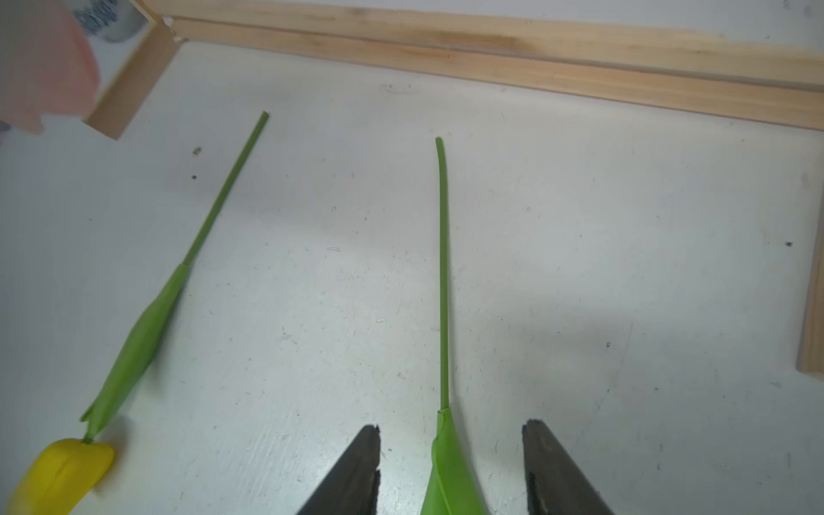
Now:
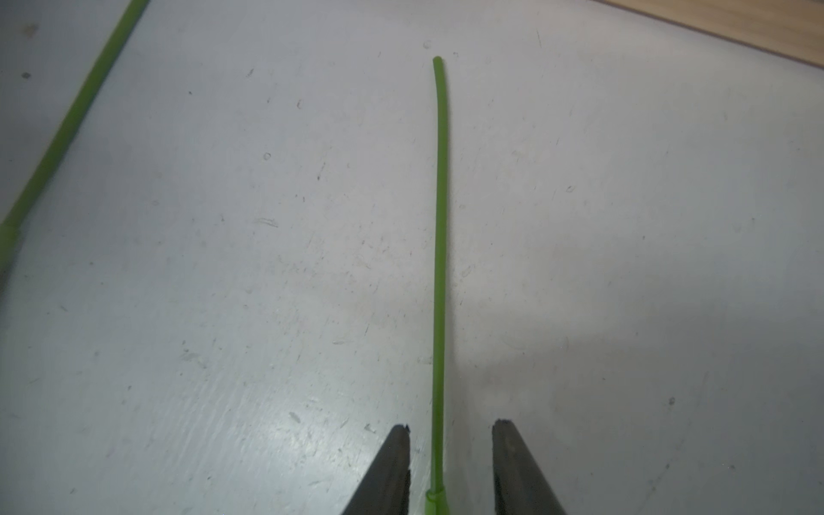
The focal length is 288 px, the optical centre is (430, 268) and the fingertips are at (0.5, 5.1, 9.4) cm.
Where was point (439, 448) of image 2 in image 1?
[446, 386]
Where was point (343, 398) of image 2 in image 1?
[384, 357]
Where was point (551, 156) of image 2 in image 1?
[515, 190]
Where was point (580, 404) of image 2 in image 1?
[543, 350]
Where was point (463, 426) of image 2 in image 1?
[462, 371]
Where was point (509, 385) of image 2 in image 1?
[493, 340]
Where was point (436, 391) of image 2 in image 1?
[443, 349]
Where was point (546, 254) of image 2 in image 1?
[514, 252]
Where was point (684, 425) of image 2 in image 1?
[618, 361]
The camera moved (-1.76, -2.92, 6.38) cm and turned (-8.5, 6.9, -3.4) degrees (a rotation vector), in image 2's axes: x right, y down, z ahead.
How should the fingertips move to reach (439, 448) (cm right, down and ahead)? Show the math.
Match in image 1: (446, 386)
Lens distortion: small
Corrected for the turn = (446, 386) rotated by (8.5, -6.9, 3.4) degrees = (406, 338)
Parallax in y = 338 - 448 = -110 px
Pixels from centre = 338 - 268 = 70 px
Depth = (focal length * move down - pixels from centre * move ahead) / parallax = (288 * (-2.92) - 70 * 6.38) / (-110) = (-840.96 - 446.6) / (-110) = -1287.56 / (-110) = 11.7 cm
Right of the camera ≈ 0.3 cm
Down from the camera ≈ 6.8 cm
Offset = (right, down, depth) - fingertips = (0.3, 6.8, 11.7) - (0.5, 5.1, 9.4) = (-0.2, 1.7, 2.3) cm
Would the fingertips close on that exact spot? no
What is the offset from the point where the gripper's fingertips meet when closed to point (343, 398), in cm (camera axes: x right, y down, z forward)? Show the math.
Match in image 1: (384, 357)
Lens distortion: small
Corrected for the turn = (384, 357) rotated by (8.5, -6.9, 3.4) degrees = (346, 310)
Parallax in y = 310 - 398 = -88 px
Pixels from centre = 310 - 268 = 42 px
Depth = (focal length * move down - pixels from centre * move ahead) / parallax = (288 * (-2.92) - 42 * 6.38) / (-88) = (-840.96 - 267.96) / (-88) = -1108.92 / (-88) = 12.6 cm
Right of the camera ≈ -3.8 cm
Down from the camera ≈ 5.3 cm
Offset = (right, down, depth) - fingertips = (-3.8, 5.3, 12.6) - (0.5, 5.1, 9.4) = (-4.3, 0.2, 3.2) cm
Would the fingertips close on that exact spot? no
